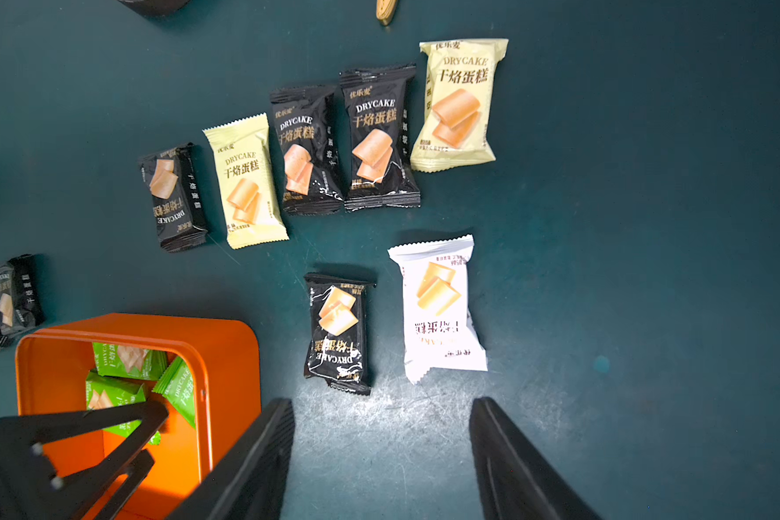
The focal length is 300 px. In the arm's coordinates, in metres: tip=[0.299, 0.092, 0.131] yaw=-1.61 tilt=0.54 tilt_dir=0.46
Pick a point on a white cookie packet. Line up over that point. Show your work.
White cookie packet: at (440, 336)
Spot straight below the gripper: (413, 334)
Offset right in the image: about 0.018 m
Offset up in the image: about 0.000 m
Image right, in the arm's axes = (cos(yaw), sin(yaw)) = (cos(-1.61), sin(-1.61)) = (-0.039, -0.999)
Image up, in the arm's axes = (-sin(yaw), cos(yaw)) = (0.999, -0.039)
Move = offset right * image right + offset up * image up = 0.018 * (-0.039, -0.999) + 0.000 * (0.999, -0.039) = (-0.001, -0.018) m
Goal = tip + move = (0.299, 0.092) + (-0.001, -0.018) = (0.298, 0.074) m
Length of the move = sqrt((-0.001)^2 + (-0.018)^2) = 0.018 m
Lined up before moving (within 0.02 m)? 0.018 < 0.02, so yes
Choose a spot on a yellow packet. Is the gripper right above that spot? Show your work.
Yellow packet: at (451, 144)
Spot straight below the gripper: (413, 334)
Offset right in the image: about 0.024 m
Offset up in the image: about 0.117 m
Image right, in the arm's axes = (cos(yaw), sin(yaw)) = (cos(-1.61), sin(-1.61)) = (-0.039, -0.999)
Image up, in the arm's axes = (-sin(yaw), cos(yaw)) = (0.999, -0.039)
Move = offset right * image right + offset up * image up = 0.024 * (-0.039, -0.999) + 0.117 * (0.999, -0.039) = (0.116, -0.029) m
Goal = tip + move = (0.299, 0.092) + (0.116, -0.029) = (0.415, 0.063) m
Length of the move = sqrt(0.116^2 + (-0.029)^2) = 0.120 m
Lined up (within 0.02 m)? 0.120 >= 0.02, so no
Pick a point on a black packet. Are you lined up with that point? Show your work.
Black packet: at (372, 87)
Spot straight below the gripper: (413, 334)
Offset right in the image: about -0.027 m
Offset up in the image: about 0.157 m
Image right, in the arm's axes = (cos(yaw), sin(yaw)) = (cos(-1.61), sin(-1.61)) = (-0.039, -0.999)
Image up, in the arm's axes = (-sin(yaw), cos(yaw)) = (0.999, -0.039)
Move = offset right * image right + offset up * image up = -0.027 * (-0.039, -0.999) + 0.157 * (0.999, -0.039) = (0.158, 0.021) m
Goal = tip + move = (0.299, 0.092) + (0.158, 0.021) = (0.457, 0.113) m
Length of the move = sqrt(0.158^2 + 0.021^2) = 0.159 m
Lined up (within 0.02 m)? 0.159 >= 0.02, so no
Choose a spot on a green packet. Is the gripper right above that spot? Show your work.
Green packet: at (109, 392)
Spot straight below the gripper: (413, 334)
Offset right in the image: about -0.277 m
Offset up in the image: about -0.071 m
Image right, in the arm's axes = (cos(yaw), sin(yaw)) = (cos(-1.61), sin(-1.61)) = (-0.039, -0.999)
Image up, in the arm's axes = (-sin(yaw), cos(yaw)) = (0.999, -0.039)
Move = offset right * image right + offset up * image up = -0.277 * (-0.039, -0.999) + (-0.071) * (0.999, -0.039) = (-0.060, 0.279) m
Goal = tip + move = (0.299, 0.092) + (-0.060, 0.279) = (0.239, 0.371) m
Length of the move = sqrt((-0.060)^2 + 0.279^2) = 0.285 m
Lined up (within 0.02 m)? 0.285 >= 0.02, so no
